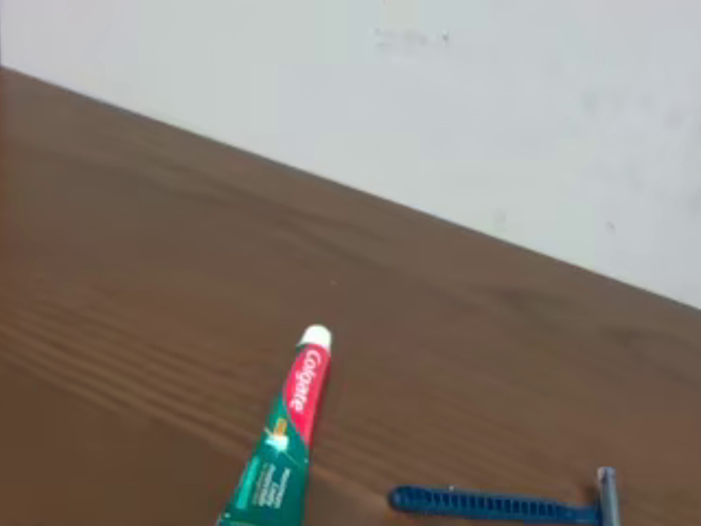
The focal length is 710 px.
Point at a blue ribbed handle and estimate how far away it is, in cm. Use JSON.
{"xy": [450, 502], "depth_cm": 33.6}
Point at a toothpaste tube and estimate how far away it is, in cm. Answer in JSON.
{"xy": [266, 511], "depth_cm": 29.8}
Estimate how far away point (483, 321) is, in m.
0.50
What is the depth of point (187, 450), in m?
0.33
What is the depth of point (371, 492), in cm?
33.7
